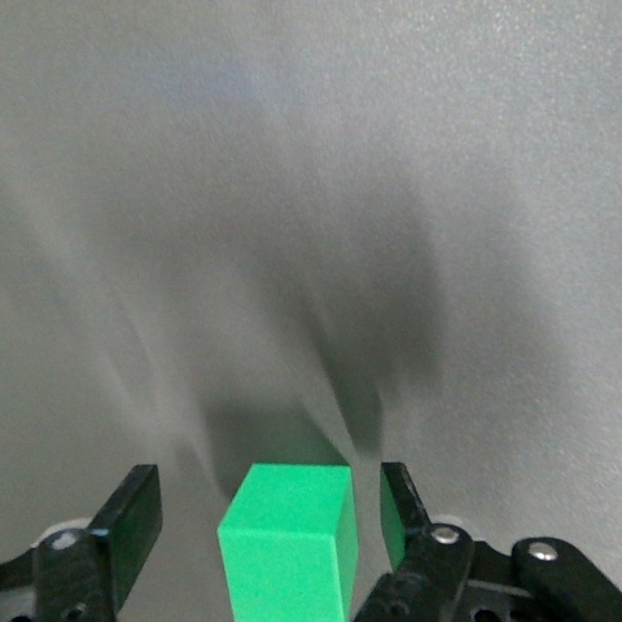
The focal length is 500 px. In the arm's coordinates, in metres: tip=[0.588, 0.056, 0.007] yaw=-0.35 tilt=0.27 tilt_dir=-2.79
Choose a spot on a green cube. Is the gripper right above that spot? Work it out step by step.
Green cube: pixel (287, 531)
Spot straight below the gripper: (270, 506)
Gap right in the image: about 0.013 m
Gap up in the image: about 0.012 m (measured parallel to the ground, though from here the point appears below the landing spot)
Image right, in the arm's axes = (cos(yaw), sin(yaw)) = (cos(-0.35), sin(-0.35)) = (0.939, -0.343)
Image up, in the arm's axes = (-sin(yaw), cos(yaw)) = (0.343, 0.939)
Move = gap right * image right + gap up * image up = 0.013 * (0.939, -0.343) + 0.012 * (0.343, 0.939) = (0.016, 0.007) m
Target = tip + move = (0.588, 0.056) + (0.016, 0.007) = (0.604, 0.063) m
Distance to move = sqrt(0.016^2 + 0.007^2) = 0.017 m
Lined up (within 0.02 m)? 0.017 < 0.02, so yes
